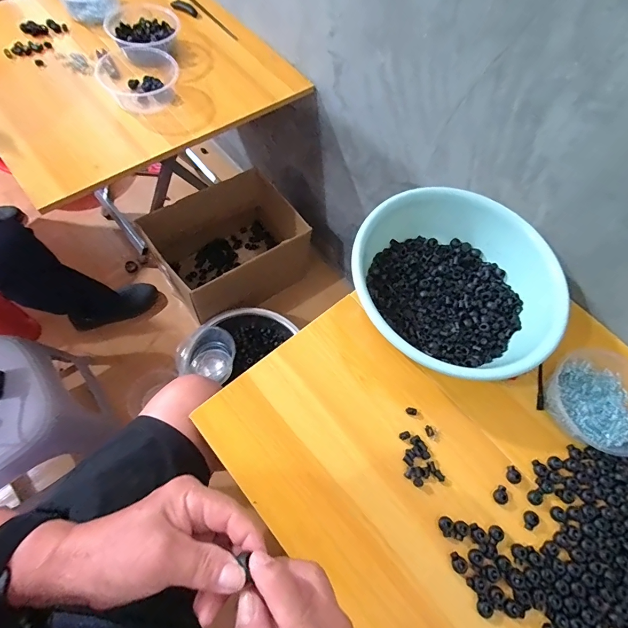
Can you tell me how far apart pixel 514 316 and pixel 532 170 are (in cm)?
22.7

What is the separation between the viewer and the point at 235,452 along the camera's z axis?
0.480m

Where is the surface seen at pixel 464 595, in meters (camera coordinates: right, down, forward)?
(0.176, 0.331, 0.437)

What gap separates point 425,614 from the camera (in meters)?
0.432

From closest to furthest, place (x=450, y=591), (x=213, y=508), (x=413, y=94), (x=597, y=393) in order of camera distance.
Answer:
(x=213, y=508) < (x=450, y=591) < (x=597, y=393) < (x=413, y=94)

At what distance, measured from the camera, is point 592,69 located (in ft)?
1.479

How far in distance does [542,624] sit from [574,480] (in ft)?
0.571

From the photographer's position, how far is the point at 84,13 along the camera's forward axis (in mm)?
865

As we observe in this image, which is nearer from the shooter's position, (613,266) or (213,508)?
(213,508)

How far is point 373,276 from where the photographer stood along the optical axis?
0.583 metres

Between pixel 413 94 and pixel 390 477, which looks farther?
pixel 413 94

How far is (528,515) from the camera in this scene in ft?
1.565

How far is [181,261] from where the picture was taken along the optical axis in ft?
3.870

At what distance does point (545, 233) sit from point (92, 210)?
1.346 m

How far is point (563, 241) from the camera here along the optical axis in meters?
0.597

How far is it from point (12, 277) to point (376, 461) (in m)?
0.838

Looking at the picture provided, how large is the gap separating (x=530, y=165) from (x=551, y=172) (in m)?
0.034

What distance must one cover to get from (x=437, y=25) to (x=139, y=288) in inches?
36.82

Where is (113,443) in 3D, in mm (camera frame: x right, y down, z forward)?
(-266, 171, 493)

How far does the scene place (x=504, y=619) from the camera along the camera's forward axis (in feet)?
1.403

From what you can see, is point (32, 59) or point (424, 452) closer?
point (424, 452)

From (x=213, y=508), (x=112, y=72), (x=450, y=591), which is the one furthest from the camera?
(x=112, y=72)

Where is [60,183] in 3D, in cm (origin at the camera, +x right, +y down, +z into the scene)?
(-61.3, -31.4, 89.8)
